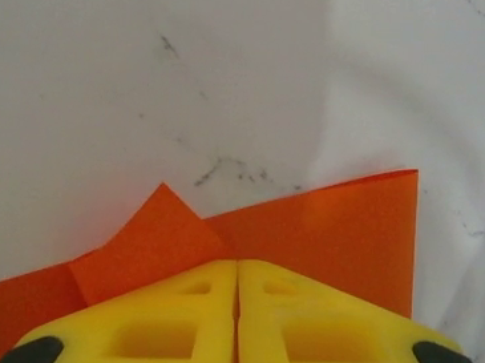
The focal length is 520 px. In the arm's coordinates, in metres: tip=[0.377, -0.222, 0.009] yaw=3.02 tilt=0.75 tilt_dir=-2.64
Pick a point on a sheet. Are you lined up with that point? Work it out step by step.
Sheet: at (346, 233)
Spot straight below the gripper: (236, 286)
Gap right in the image ≈ 0.028 m
Gap up in the image ≈ 0.005 m
Image right, in the arm's axes = (cos(yaw), sin(yaw)) = (cos(3.02), sin(3.02)) = (-0.993, 0.121)
Image up, in the arm's axes = (-sin(yaw), cos(yaw)) = (-0.121, -0.993)
Move = gap right × image right + gap up × image up = 0.028 × (-0.993, 0.121) + 0.005 × (-0.121, -0.993) = (-0.028, -0.002) m
Goal = tip + move = (0.377, -0.222) + (-0.028, -0.002) = (0.349, -0.224) m
Distance to move = √((-0.028)² + (-0.002)²) = 0.028 m
Lined up (within 0.02 m)? 0.028 ≥ 0.02, so no
